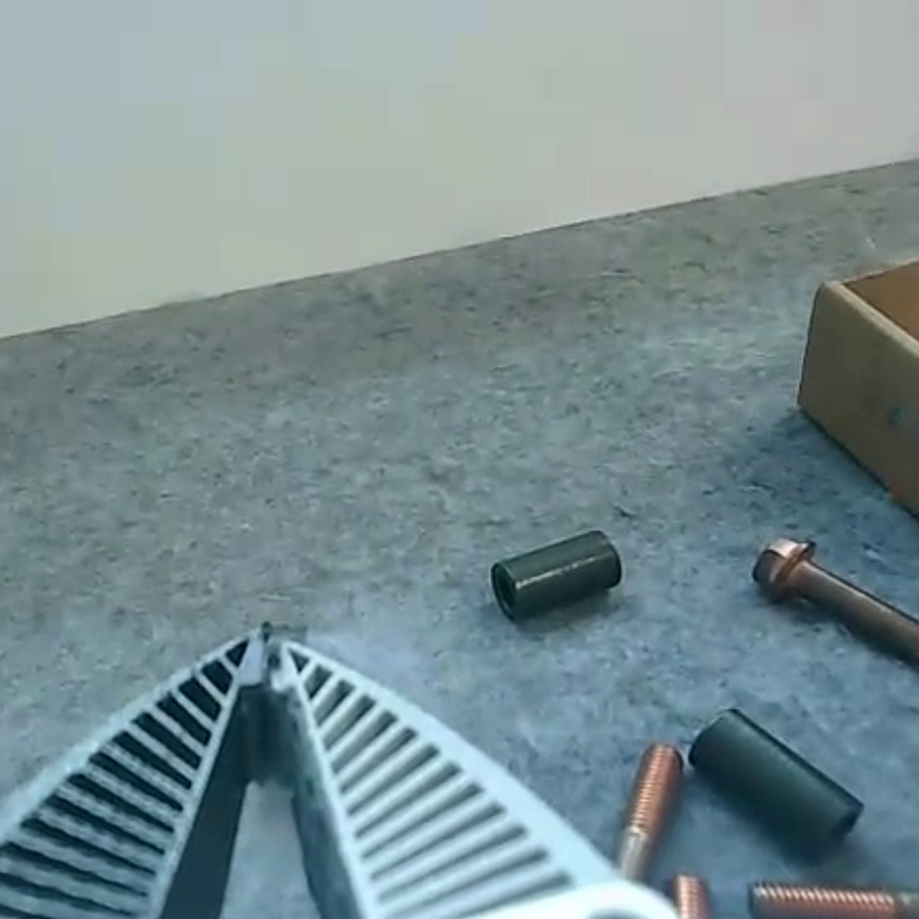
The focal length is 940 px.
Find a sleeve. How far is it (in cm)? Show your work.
Pixel: (557, 573)
Opposite edges: (496, 596), (617, 554)
Apparent span = √((617 - 496)² + (596 - 554)²) = 128 px
True span ≈ 3.7 cm
Distance from the camera = focal length × true span / apparent span = 940 × 3.7 / 128 = 27.2 cm
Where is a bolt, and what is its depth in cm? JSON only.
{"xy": [878, 613], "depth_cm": 25.7}
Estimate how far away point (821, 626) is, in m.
0.267
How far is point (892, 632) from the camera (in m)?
0.254
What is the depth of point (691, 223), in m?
0.471
